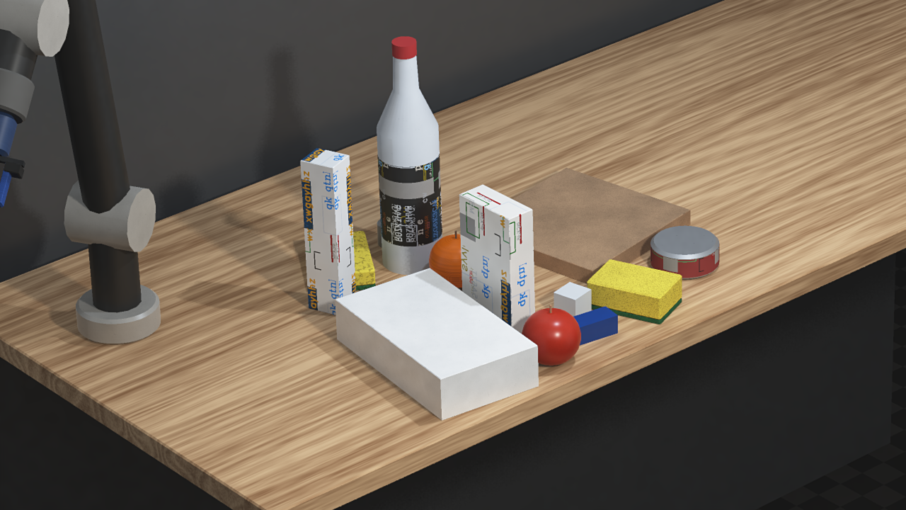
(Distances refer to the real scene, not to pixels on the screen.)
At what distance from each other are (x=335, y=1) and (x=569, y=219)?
1.504 feet

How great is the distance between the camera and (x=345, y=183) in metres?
4.48

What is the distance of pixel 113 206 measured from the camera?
14.514ft

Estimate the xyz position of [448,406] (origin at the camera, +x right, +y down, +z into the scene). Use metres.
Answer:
(-0.005, 0.174, 4.310)

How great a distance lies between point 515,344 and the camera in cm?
435.3

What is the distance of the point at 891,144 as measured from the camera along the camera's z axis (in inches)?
193.09

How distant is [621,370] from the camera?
444.0 cm

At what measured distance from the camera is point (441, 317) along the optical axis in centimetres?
441.5

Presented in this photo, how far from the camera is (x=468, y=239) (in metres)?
4.46

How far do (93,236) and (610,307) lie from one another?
630mm

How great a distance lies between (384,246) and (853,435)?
1.52m

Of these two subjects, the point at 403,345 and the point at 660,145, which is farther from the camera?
the point at 660,145

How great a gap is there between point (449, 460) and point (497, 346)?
1015mm

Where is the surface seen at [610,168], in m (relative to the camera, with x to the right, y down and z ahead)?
(0.205, -0.112, 4.868)

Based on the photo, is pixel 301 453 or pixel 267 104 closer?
pixel 301 453

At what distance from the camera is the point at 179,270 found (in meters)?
4.66

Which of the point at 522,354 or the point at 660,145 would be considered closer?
the point at 522,354

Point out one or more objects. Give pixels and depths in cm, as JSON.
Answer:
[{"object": "box", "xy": [328, 228], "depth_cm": 448.9}]
